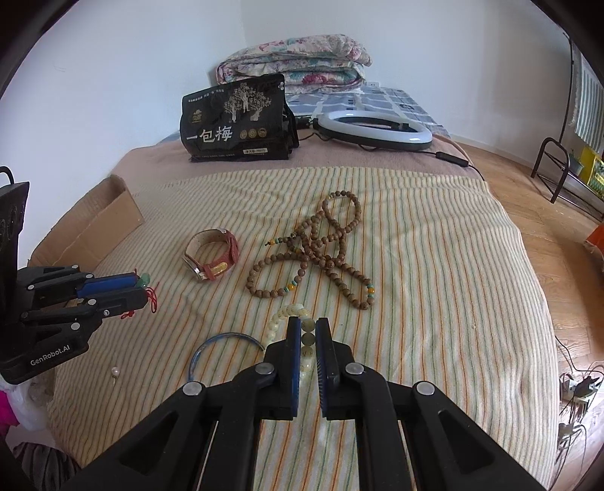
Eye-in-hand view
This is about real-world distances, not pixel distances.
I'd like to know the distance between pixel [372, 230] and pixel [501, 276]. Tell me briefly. ~158 millimetres
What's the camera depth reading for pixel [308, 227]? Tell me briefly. I'd say 248 millimetres.
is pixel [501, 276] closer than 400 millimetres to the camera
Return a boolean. true
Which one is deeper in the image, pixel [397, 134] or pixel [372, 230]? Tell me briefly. It would be pixel [397, 134].
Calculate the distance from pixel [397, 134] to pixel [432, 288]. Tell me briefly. About 303 millimetres.
